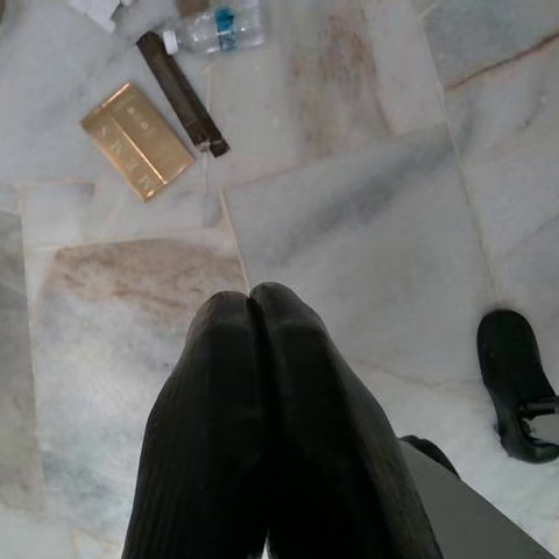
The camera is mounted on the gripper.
What's the camera's distance to the dark bar at (182, 94) in inches? No need to be exact.
=> 24 inches.
What's the depth to the gold box at (135, 140) in inches? No need to be exact.
=> 25 inches.
What is the real-world size of the dark bar at (182, 94) at its longest in inches? No need to be exact.
=> 7 inches.
teleop here, will the dark bar at (182, 94) fit between the pads at 2 inches open? Return a boolean.
=> True
Give the 3D distance separating the dark bar at (182, 94) and the gold box at (135, 140). In inches, please. No need to be exact.
=> 3 inches.
